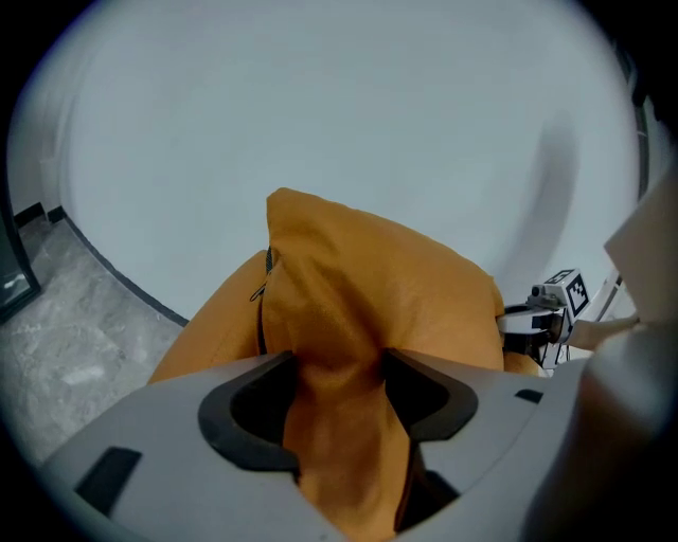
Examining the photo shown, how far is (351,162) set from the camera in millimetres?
230

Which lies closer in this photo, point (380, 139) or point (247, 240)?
point (380, 139)

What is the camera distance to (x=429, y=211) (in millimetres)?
269

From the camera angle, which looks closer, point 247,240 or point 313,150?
point 313,150

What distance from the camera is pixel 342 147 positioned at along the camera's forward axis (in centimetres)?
22.1

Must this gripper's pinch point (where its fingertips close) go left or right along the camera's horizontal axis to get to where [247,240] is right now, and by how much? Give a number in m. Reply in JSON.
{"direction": "left", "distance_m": 0.190}

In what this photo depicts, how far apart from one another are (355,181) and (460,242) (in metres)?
0.259

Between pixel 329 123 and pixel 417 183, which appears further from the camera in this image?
pixel 417 183

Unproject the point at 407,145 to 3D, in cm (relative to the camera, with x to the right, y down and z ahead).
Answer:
(11.6, -21.8, 22.1)

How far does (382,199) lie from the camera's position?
0.258m

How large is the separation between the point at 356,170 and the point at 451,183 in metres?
0.189

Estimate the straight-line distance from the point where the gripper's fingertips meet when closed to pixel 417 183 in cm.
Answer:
28.4

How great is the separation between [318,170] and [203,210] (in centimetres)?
24.5

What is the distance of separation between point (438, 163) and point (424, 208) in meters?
0.089

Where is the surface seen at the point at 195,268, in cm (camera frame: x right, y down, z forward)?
(-35.6, -1.0, 31.8)

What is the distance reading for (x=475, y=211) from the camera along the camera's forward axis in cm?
27.3

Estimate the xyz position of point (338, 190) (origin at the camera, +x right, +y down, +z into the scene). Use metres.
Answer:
(-0.002, -0.138, 0.250)

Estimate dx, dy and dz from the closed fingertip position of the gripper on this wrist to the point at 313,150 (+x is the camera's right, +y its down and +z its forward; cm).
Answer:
(-5.1, -25.2, 11.3)

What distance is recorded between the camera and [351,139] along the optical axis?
21.6 centimetres

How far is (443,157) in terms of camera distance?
0.227m

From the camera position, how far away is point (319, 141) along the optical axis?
217 mm

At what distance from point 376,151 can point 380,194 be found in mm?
72

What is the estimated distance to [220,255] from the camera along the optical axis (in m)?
0.304
